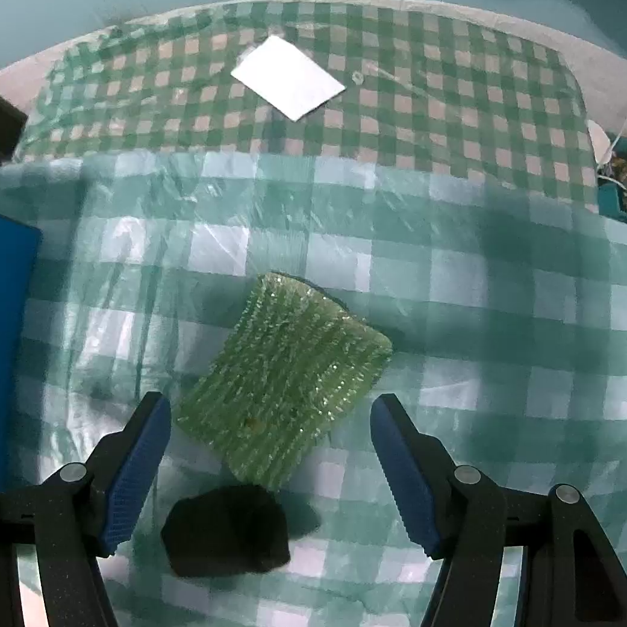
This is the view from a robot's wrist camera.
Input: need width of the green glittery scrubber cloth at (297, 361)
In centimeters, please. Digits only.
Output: 6.9
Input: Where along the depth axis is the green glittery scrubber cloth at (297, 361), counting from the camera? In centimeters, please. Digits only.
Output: 18.9
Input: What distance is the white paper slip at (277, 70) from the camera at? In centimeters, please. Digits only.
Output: 56.0
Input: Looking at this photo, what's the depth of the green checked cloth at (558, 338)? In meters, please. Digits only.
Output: 0.174
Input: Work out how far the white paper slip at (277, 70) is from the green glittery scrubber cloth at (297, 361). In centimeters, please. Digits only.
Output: 57.9
